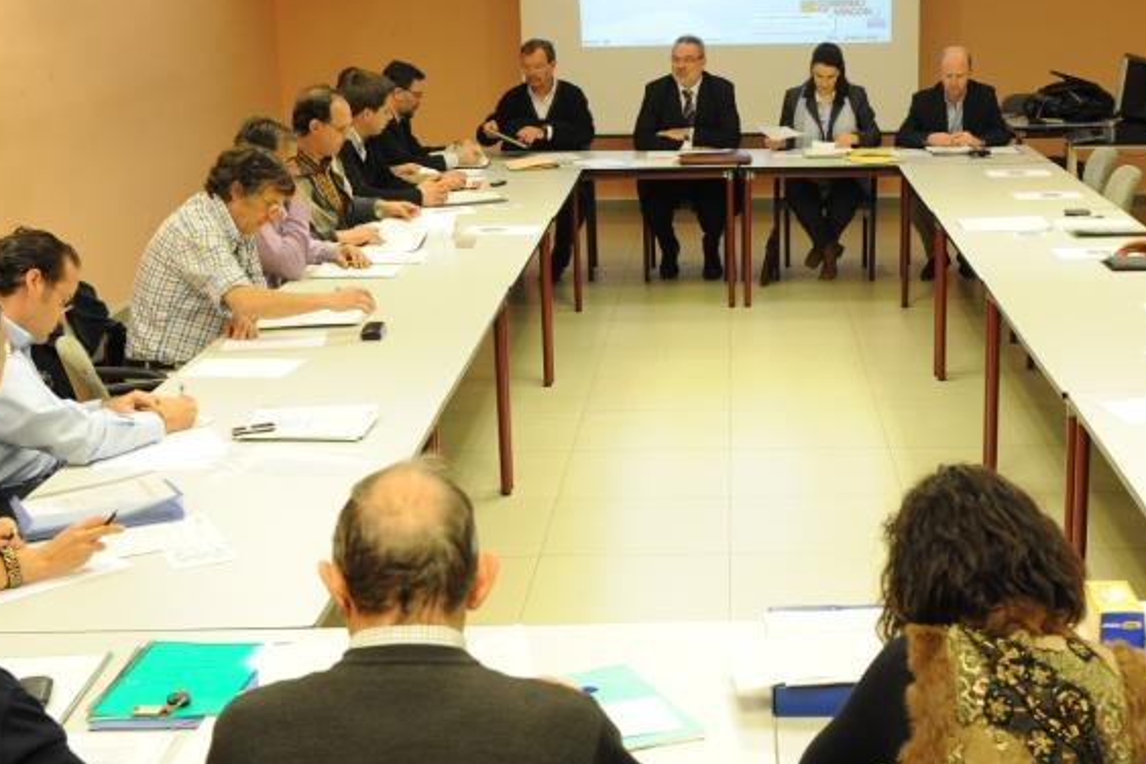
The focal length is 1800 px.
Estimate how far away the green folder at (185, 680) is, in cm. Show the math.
Endpoints: (89, 726), (260, 645)
Real size ≈ 30.2 cm
Apparent size = sqrt((260 - 89)^2 + (726 - 645)^2) = 189 px
Distance from the camera = focal length * real size / apparent size = 1800 * 30.2 / 189 = 287.6 cm
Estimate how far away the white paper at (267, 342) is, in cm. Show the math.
Endpoints: (221, 343), (328, 339)
Real size ≈ 31.9 cm
Apparent size = sqrt((328 - 221)^2 + (343 - 339)^2) = 107 px
Distance from the camera = focal length * real size / apparent size = 1800 * 31.9 / 107 = 536.6 cm
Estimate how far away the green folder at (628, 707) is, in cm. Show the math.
Endpoints: (569, 676), (701, 736)
Real size ≈ 22.3 cm
Apparent size = sqrt((701 - 569)^2 + (736 - 676)^2) = 145 px
Distance from the camera = focal length * real size / apparent size = 1800 * 22.3 / 145 = 276.8 cm
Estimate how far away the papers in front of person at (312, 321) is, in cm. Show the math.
Endpoints: (259, 321), (367, 318)
Real size ≈ 33.1 cm
Apparent size = sqrt((367 - 259)^2 + (321 - 318)^2) = 108 px
Distance from the camera = focal length * real size / apparent size = 1800 * 33.1 / 108 = 551.7 cm
